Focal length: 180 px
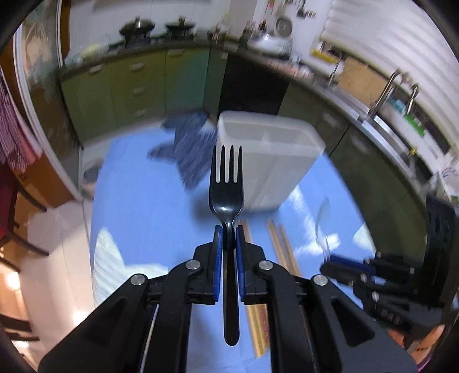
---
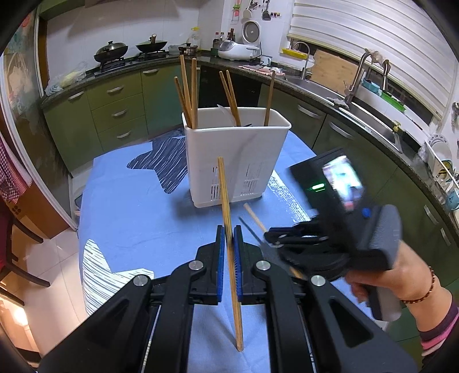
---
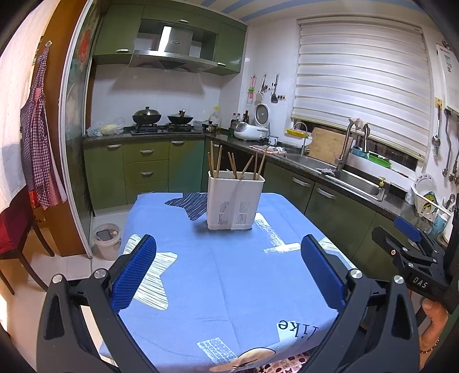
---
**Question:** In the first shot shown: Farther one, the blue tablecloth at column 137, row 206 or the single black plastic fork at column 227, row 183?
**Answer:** blue tablecloth

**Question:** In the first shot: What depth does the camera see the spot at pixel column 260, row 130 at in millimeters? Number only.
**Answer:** 248

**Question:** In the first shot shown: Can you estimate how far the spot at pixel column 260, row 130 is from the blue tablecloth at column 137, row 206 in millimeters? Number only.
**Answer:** 247

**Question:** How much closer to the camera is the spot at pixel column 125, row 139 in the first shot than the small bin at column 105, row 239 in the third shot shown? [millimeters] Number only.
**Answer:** 648

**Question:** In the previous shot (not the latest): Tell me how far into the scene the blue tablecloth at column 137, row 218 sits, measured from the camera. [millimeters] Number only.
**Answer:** 279

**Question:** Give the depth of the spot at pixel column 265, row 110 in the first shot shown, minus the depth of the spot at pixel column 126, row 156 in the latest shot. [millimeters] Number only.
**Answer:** -410

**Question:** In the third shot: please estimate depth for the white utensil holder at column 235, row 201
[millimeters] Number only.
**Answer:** 464

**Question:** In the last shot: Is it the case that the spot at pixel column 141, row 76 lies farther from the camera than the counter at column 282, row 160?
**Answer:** yes

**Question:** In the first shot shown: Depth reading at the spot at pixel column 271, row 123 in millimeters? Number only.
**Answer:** 242

